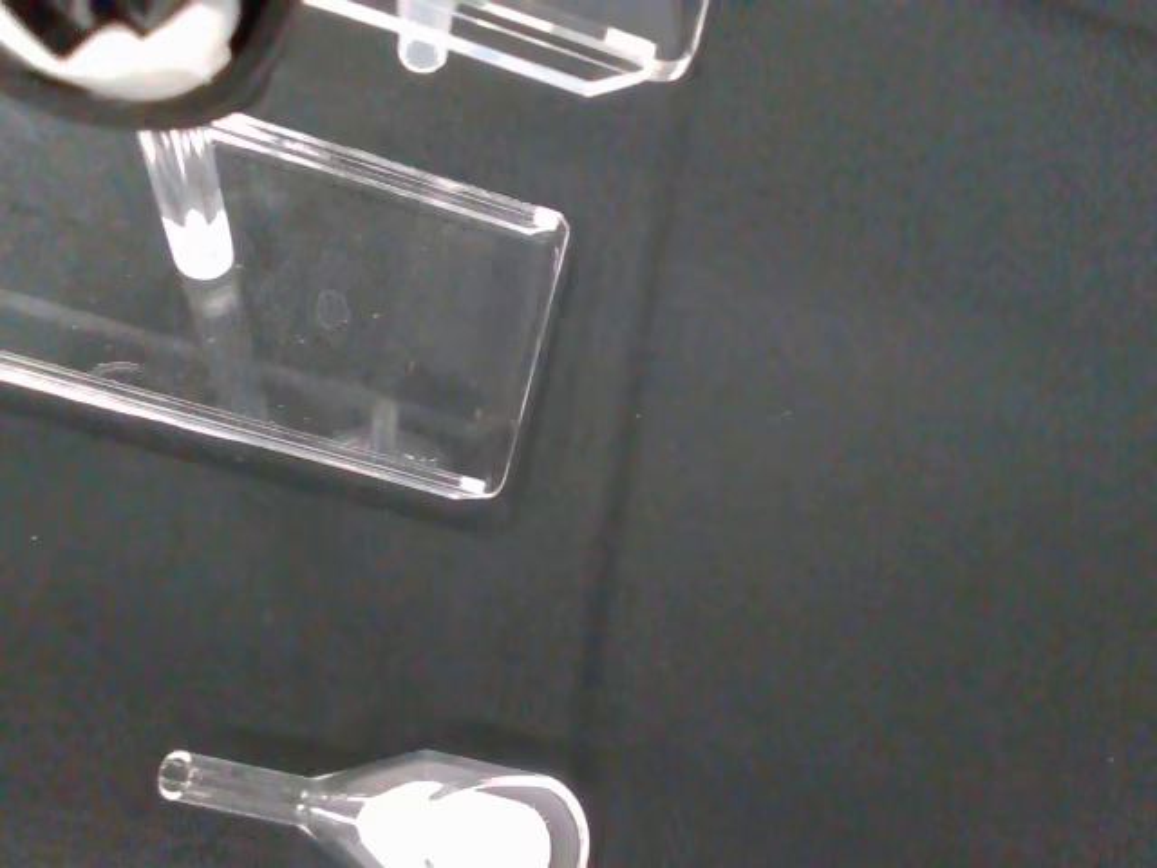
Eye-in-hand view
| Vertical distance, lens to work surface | 30.7 centimeters |
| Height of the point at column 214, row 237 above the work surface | 2.5 centimeters |
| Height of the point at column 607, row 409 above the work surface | 0.0 centimeters |
